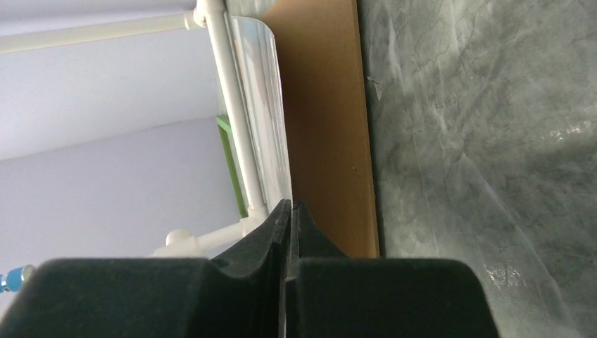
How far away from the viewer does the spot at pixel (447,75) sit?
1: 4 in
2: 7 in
1
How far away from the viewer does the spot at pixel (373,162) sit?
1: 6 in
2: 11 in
1
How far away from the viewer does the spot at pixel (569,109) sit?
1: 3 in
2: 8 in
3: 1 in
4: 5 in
1
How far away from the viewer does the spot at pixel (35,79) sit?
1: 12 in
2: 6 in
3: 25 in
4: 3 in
3
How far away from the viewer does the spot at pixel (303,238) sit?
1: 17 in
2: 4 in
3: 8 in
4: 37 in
2
